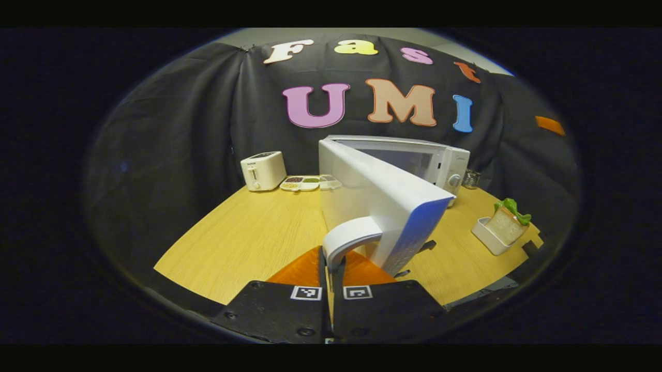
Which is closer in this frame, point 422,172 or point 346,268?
point 346,268

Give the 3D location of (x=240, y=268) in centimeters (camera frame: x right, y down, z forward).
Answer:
(-17.3, 16.7, 24.5)

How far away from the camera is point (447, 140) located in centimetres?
65.4

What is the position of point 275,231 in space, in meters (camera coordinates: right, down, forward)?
(-0.133, 0.110, 0.367)

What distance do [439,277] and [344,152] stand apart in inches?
11.81

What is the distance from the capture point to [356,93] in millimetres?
602

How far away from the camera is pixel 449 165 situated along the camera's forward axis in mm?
370

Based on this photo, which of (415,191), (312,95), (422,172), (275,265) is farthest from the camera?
(312,95)

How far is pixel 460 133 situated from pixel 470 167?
0.245 meters

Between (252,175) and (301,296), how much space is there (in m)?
0.610

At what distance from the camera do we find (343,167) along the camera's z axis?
188 mm

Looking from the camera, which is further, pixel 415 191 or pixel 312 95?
pixel 312 95

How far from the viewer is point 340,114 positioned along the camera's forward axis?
2.167ft

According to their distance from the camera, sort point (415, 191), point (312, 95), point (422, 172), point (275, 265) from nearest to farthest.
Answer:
point (415, 191), point (275, 265), point (422, 172), point (312, 95)

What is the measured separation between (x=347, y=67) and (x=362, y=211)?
0.760 m

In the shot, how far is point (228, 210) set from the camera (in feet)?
1.482

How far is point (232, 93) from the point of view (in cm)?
59.2

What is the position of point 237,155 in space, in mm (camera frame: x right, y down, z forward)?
(-521, -220, 784)

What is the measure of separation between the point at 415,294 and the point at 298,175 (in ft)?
2.516

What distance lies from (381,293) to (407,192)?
6.5cm

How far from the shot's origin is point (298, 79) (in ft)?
1.903

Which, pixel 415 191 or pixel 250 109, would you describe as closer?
pixel 415 191

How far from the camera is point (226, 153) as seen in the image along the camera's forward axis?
71.3cm
